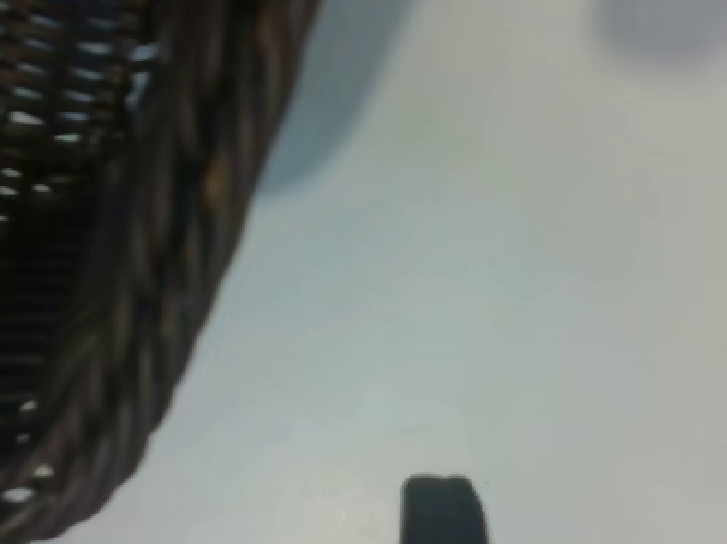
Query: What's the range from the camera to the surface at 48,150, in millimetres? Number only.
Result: 313
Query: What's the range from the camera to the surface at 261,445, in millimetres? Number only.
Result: 312
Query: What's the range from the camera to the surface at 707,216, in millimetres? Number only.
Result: 297
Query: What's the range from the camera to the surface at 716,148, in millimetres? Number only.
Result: 296
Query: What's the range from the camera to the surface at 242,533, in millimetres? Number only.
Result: 313
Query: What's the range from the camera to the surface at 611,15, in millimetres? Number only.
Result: 298
